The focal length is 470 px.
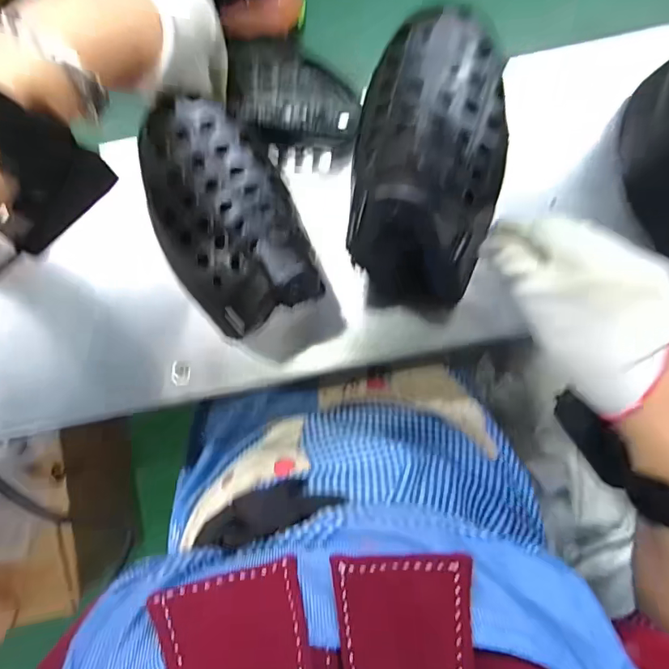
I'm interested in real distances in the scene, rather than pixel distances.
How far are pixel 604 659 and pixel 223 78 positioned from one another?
404 millimetres

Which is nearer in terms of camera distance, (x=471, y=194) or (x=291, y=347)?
(x=471, y=194)

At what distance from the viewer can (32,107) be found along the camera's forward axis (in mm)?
211

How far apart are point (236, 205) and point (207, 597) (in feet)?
0.651

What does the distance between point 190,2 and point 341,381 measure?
37.6cm

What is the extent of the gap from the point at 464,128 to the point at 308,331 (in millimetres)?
210

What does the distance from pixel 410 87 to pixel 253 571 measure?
254 mm

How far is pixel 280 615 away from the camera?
20.1cm

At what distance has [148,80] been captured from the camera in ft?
0.848

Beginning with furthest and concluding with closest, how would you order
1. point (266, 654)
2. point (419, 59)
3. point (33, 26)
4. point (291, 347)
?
point (291, 347)
point (419, 59)
point (33, 26)
point (266, 654)

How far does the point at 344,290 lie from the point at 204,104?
20.6 cm

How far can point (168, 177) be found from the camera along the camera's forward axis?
27.6cm

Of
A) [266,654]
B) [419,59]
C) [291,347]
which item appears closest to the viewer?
[266,654]

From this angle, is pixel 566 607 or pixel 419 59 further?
pixel 419 59

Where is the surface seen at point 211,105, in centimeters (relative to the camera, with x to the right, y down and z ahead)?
(-7.2, -13.4, 27.6)

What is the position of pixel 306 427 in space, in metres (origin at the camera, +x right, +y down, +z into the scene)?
(-0.024, 0.081, 0.411)

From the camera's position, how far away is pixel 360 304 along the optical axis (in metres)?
0.437

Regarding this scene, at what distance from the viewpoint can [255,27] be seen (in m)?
0.405

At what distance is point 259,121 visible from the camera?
1.333 feet

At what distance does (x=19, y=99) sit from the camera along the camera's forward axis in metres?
0.204

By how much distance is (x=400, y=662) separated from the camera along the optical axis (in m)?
0.188

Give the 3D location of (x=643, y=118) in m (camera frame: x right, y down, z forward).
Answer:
(0.246, -0.172, 0.374)

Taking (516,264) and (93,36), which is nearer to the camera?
(93,36)
